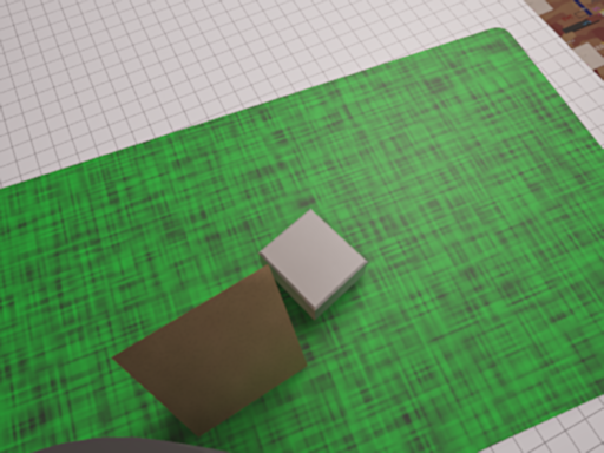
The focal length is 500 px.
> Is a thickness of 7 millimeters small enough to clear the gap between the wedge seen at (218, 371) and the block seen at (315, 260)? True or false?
true
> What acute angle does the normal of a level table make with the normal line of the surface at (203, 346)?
74 deg
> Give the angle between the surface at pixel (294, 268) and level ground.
0 deg
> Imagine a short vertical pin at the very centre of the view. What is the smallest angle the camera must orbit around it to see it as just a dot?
26 deg
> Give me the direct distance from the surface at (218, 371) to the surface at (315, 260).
77 millimeters
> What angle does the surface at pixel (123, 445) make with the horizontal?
0 deg
